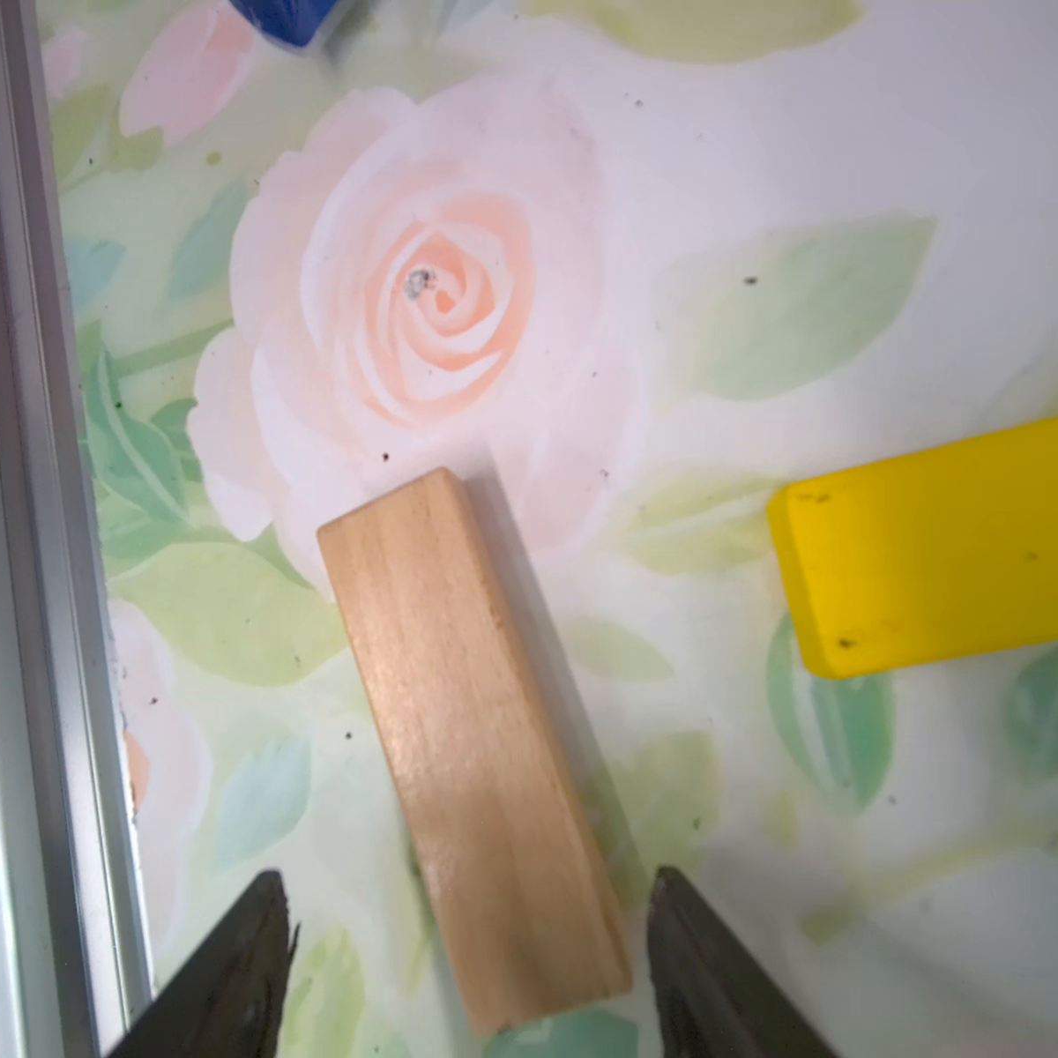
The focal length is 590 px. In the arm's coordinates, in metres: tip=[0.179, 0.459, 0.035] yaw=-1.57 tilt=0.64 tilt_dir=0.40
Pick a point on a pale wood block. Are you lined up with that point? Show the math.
Pale wood block: at (468, 733)
Spot straight below the gripper: (480, 873)
Error right in the picture ~ -0.003 m
Error up in the picture ~ 0.022 m
Picture right, in the arm's axes = (cos(yaw), sin(yaw)) = (cos(-1.57), sin(-1.57)) = (0.001, -1.000)
Picture up, in the arm's axes = (-sin(yaw), cos(yaw)) = (1.000, 0.001)
Move = error right * picture right + error up * picture up = -0.003 * (0.001, -1.000) + 0.022 * (1.000, 0.001) = (0.022, 0.003) m
New position = tip + move = (0.179, 0.459) + (0.022, 0.003) = (0.201, 0.462) m
Distance to move = sqrt(0.022**2 + 0.003**2) = 0.022 m
Lined up (within 0.02 m)? 0.022 >= 0.02, so no
